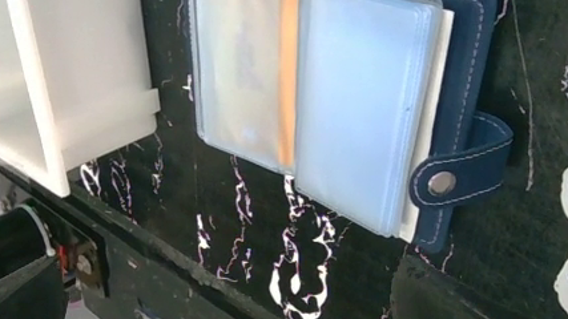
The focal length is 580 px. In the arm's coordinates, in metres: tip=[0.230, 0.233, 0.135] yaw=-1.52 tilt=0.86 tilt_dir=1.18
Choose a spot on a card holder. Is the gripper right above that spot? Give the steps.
Card holder: at (339, 49)
Going straight down, the gripper lands at: (436, 139)
Gap right in the picture ≈ -0.043 m
Gap up in the picture ≈ 0.025 m
Picture right, in the arm's axes = (cos(yaw), sin(yaw)) = (cos(-1.52), sin(-1.52)) = (0.051, -0.999)
Picture up, in the arm's axes = (-sin(yaw), cos(yaw)) = (0.999, 0.051)
Move = gap right × picture right + gap up × picture up = -0.043 × (0.051, -0.999) + 0.025 × (0.999, 0.051) = (0.023, 0.044) m
New position = tip + move = (0.230, 0.233) + (0.023, 0.044) = (0.253, 0.277) m
Length of the move = √(0.023² + 0.044²) = 0.050 m
Lined up (within 0.02 m)? 0.050 ≥ 0.02, so no
